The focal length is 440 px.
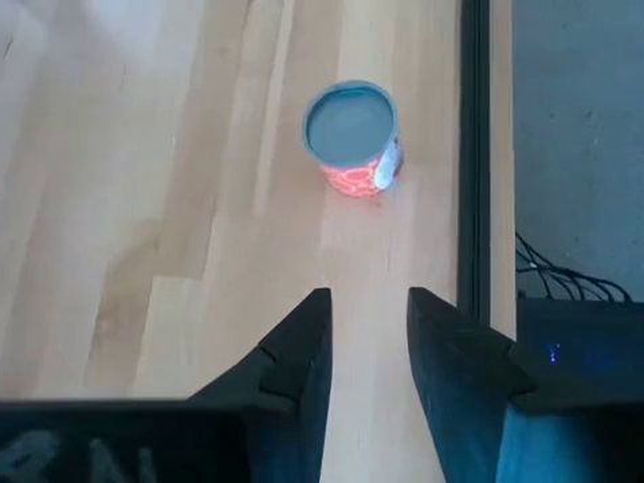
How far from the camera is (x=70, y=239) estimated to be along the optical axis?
39.2cm

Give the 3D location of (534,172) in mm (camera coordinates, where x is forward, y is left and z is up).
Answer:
(1113, -553, 180)

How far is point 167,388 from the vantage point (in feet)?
1.09

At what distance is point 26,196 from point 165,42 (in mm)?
203

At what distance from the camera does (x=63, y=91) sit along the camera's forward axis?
1.453 ft

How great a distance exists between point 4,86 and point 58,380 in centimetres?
33.1

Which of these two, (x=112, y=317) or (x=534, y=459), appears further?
(x=112, y=317)

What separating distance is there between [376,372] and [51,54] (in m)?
0.47

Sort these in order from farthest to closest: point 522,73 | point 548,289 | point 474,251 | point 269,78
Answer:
point 522,73 → point 548,289 → point 269,78 → point 474,251

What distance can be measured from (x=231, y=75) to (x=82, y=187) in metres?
0.17

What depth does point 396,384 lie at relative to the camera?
0.29 meters

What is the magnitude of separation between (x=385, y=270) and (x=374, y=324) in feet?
0.13

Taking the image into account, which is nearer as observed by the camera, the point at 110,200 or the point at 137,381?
the point at 137,381

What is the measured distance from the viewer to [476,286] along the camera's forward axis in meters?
0.28

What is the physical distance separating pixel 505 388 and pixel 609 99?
133.8cm

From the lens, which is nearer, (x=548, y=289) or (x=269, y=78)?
(x=269, y=78)

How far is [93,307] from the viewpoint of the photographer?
36.7 centimetres

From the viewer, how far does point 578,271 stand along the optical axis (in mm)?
1034

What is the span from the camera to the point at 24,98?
0.46 m

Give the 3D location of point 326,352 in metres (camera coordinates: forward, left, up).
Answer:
(0.083, -0.001, -0.021)

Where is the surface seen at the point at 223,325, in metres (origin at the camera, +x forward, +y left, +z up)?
(0.333, 0.076, -0.065)

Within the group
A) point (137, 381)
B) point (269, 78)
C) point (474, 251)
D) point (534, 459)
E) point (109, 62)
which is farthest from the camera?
point (109, 62)

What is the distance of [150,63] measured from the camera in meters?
0.42
